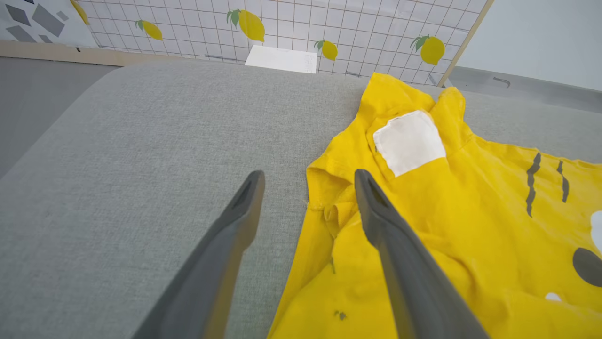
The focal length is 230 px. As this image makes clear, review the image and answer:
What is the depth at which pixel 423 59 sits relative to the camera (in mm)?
758

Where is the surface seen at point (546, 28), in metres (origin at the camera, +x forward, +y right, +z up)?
(0.773, 0.898, 0.480)

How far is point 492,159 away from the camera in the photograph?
0.213 metres

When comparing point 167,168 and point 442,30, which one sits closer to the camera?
point 167,168

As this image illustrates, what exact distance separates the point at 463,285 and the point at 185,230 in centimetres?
19.4

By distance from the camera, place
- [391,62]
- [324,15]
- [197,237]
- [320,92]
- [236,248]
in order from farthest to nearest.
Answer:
1. [391,62]
2. [324,15]
3. [320,92]
4. [197,237]
5. [236,248]

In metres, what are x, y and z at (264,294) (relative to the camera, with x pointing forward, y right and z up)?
(0.144, -0.023, -0.086)

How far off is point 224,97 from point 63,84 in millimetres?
929

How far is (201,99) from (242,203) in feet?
0.691

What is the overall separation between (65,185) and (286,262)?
19.8 cm

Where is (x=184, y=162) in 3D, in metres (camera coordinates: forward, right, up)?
(0.201, -0.102, -0.002)

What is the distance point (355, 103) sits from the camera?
0.271 m

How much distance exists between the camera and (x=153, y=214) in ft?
0.561

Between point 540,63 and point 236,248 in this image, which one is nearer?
point 236,248

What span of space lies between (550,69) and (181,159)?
140.5 cm

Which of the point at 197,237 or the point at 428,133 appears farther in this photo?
the point at 428,133

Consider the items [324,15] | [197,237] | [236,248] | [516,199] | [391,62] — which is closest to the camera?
[236,248]

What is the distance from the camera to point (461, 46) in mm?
715

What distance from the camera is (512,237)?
17.0 cm

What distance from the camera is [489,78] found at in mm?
967

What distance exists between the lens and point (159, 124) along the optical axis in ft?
0.749

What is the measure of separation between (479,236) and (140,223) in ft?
0.832

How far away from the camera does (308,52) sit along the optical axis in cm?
75.8
